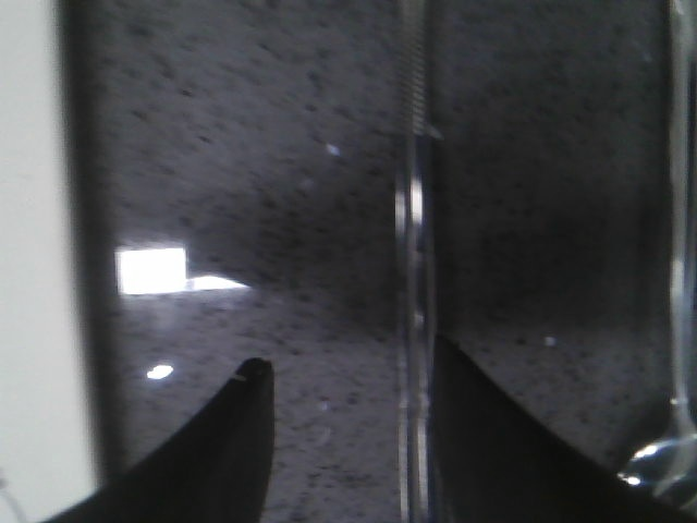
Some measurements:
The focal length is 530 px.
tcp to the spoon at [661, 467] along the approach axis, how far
Around 1.8 in.
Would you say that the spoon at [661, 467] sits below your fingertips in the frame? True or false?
True.
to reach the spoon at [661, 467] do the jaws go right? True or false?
True.
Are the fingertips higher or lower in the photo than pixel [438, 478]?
Higher.
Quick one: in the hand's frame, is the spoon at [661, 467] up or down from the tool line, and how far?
2.4 in down.
